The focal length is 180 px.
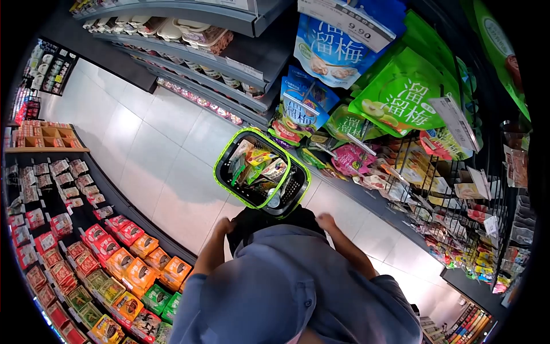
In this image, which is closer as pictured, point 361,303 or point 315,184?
point 361,303

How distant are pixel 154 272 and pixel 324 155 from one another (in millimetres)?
1583

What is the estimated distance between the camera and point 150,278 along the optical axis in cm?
89.2

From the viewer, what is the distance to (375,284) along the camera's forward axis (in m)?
0.248

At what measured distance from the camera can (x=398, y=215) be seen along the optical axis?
1.170 meters

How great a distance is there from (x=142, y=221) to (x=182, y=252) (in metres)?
0.517

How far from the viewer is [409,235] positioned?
1.240 m

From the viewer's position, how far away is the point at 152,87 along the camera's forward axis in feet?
4.147

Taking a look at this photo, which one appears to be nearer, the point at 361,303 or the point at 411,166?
the point at 361,303

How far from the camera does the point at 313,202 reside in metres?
1.450

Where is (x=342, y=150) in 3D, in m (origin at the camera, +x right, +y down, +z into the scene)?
(0.353, -0.110, 0.835)

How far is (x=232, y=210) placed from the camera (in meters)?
1.391

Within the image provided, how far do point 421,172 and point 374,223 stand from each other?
1070mm

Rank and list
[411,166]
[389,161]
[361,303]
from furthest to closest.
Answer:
[389,161]
[411,166]
[361,303]

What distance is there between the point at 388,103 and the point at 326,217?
0.535 meters

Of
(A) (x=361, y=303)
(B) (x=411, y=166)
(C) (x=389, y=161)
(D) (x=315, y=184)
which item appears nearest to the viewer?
(A) (x=361, y=303)

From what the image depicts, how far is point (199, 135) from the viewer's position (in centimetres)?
136.5

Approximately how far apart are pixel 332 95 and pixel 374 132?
0.623ft

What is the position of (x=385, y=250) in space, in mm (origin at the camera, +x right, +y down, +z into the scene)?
(1176, 821, 1433)

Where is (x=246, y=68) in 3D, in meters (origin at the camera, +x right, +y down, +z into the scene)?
(-0.061, -0.240, 0.356)

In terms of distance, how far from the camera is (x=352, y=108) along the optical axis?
37.3cm

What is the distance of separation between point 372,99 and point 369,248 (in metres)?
1.694

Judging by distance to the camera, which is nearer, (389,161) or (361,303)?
(361,303)
